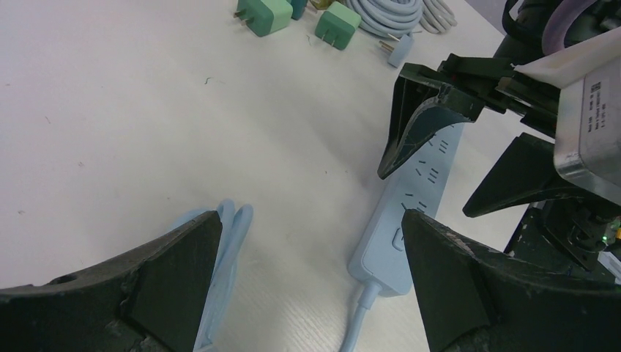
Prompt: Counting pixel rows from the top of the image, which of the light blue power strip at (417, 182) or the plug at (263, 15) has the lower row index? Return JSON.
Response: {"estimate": "the plug"}

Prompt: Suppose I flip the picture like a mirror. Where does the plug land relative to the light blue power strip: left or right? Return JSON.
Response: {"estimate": "right"}

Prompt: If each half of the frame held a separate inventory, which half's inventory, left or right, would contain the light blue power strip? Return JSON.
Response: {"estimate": "right"}

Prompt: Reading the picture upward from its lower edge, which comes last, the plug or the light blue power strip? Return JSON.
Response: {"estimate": "the plug"}

